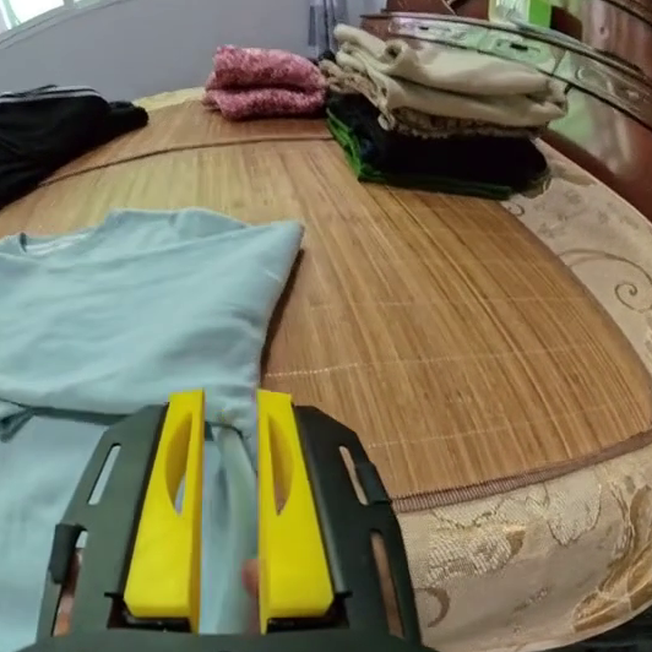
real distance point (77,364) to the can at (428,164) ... Not in view
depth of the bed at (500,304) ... 41.3 cm
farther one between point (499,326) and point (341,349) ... Point (499,326)
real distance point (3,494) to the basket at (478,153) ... Not in frame
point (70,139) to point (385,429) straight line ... 111.5 cm
